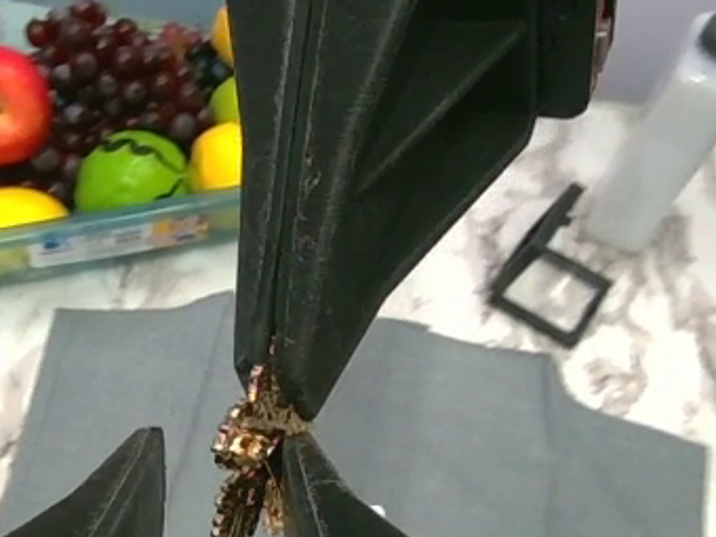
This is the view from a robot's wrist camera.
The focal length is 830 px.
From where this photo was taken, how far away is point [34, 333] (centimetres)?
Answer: 55.2 cm
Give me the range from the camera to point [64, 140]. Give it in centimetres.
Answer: 58.6 cm
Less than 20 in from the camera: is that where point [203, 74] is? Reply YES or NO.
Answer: NO
